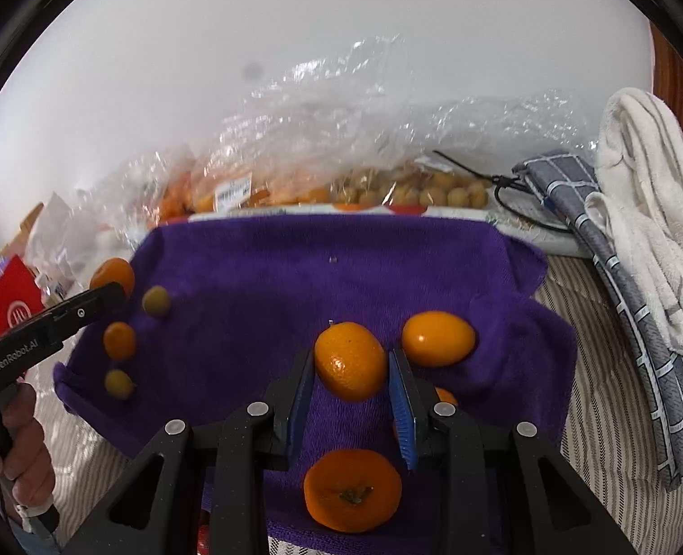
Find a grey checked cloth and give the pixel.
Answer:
(625, 285)

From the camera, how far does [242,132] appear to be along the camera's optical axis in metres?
0.29

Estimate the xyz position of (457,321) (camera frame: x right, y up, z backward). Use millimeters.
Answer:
(62, -23, -138)

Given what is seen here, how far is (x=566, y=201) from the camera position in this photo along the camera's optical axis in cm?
16.4

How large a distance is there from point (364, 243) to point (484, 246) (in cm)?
9.0

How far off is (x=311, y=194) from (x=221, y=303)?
0.445ft

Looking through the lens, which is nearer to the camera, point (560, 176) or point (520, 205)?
point (560, 176)

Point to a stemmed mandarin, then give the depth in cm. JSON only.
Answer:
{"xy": [352, 491], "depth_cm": 8.2}

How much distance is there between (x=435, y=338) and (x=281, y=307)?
11.1 cm

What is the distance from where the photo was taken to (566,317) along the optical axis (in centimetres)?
15.8

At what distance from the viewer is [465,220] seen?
0.19m

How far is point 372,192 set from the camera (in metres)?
0.26

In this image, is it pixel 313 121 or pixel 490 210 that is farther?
pixel 313 121

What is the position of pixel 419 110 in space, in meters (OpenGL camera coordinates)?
(0.066, 0.147, -0.205)

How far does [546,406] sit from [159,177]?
44.2 centimetres

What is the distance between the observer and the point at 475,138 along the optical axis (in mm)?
196

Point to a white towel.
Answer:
[639, 182]

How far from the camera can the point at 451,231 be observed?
0.620ft

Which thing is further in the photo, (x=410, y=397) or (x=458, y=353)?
(x=458, y=353)

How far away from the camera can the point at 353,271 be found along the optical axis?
0.690 ft

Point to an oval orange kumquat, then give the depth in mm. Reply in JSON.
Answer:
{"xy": [350, 362], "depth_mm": 111}
